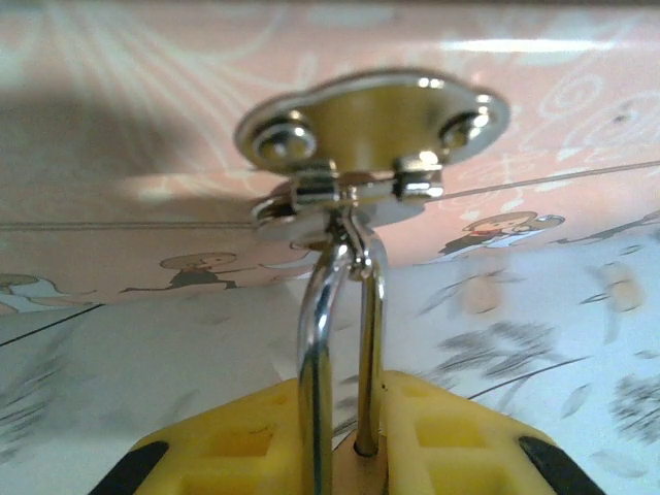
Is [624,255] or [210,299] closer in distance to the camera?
[210,299]

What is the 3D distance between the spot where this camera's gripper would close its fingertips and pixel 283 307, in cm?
2.6

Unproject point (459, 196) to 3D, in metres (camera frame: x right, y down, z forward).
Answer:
(0.022, -0.009, 0.071)

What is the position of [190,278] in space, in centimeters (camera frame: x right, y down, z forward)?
(-3.2, 0.7, 8.9)

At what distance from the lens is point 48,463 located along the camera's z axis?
0.086 metres

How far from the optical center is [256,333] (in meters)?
0.100

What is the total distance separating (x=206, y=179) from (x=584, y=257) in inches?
4.60

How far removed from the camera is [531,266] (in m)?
0.118

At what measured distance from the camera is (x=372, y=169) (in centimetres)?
5.5

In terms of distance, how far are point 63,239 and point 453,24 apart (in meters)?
0.062

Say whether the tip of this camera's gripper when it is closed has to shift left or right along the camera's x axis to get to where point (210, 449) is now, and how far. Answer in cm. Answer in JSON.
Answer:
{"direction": "left", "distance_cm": 2.2}

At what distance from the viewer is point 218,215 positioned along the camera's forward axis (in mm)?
63

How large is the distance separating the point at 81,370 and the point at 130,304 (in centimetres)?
1.8

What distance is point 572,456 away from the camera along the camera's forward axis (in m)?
0.104

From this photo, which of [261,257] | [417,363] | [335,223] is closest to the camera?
[335,223]

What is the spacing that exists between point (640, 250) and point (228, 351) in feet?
0.424

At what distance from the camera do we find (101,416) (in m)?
0.090

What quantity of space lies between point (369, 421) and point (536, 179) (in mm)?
55

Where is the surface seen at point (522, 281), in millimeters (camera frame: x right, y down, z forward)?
(55, 10, 116)

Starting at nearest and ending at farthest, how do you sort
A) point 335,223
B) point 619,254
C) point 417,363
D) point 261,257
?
point 335,223, point 261,257, point 417,363, point 619,254

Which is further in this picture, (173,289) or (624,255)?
(624,255)

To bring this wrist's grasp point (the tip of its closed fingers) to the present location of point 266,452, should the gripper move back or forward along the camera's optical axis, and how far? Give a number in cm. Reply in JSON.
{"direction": "back", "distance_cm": 3.2}

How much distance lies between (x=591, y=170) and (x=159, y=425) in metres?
0.103

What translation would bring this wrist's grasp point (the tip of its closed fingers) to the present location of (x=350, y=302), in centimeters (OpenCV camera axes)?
(0.3, -2.0, 1.3)

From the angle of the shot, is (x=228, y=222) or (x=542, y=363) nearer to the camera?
(x=228, y=222)

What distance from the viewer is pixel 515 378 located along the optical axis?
0.353ft

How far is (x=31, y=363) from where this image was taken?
90 mm
